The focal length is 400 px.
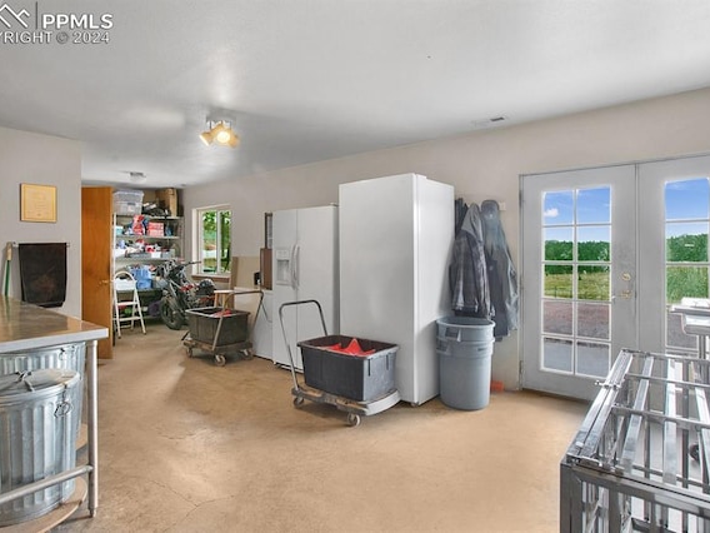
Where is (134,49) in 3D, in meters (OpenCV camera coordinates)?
(-1.32, -1.30, 2.39)

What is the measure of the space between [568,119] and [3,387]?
4.31 m

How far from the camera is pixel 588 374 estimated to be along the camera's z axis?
3.51 meters

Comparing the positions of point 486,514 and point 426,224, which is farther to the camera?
point 426,224

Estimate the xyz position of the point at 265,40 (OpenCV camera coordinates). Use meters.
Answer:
(-0.51, -1.30, 2.29)

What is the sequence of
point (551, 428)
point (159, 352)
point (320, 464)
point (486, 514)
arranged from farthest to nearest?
point (159, 352) > point (551, 428) > point (320, 464) > point (486, 514)

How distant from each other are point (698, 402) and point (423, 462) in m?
1.62

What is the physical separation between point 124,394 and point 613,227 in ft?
15.3

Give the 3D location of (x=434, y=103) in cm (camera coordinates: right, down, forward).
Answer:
(65, -133, 325)

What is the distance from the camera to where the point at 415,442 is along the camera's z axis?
2.83 m

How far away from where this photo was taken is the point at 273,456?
2.63 m

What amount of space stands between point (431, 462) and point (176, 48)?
2.99 metres

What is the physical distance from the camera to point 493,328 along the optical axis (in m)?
3.45

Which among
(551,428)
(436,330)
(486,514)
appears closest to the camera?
(486,514)

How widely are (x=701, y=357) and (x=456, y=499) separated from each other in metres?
1.46

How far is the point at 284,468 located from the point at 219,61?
8.53ft

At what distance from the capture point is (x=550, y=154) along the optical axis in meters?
3.61

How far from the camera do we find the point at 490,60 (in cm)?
254

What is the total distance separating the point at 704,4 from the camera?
196 centimetres

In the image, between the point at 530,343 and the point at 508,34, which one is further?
the point at 530,343

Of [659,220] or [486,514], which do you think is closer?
[486,514]

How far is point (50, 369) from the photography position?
2099mm

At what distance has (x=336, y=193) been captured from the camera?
5.23 meters
